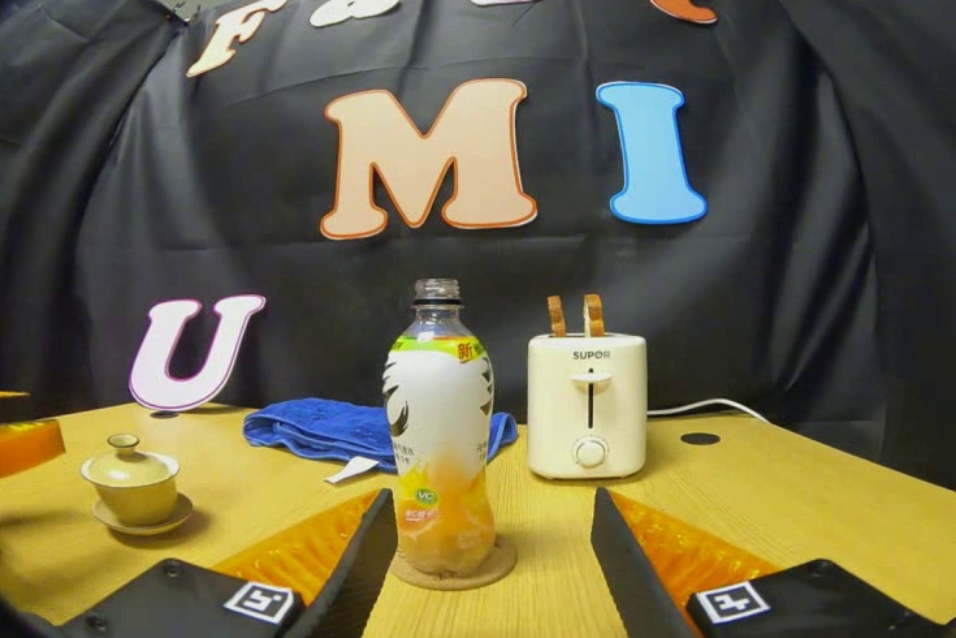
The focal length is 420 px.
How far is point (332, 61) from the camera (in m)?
0.654
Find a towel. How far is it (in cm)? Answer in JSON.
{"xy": [324, 427], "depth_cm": 51.0}
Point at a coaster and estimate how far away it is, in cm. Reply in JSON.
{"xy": [504, 555], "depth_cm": 26.9}
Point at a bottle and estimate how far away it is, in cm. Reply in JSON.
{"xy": [440, 375], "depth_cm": 21.9}
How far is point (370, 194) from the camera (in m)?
0.665
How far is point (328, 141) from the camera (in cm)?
66.1
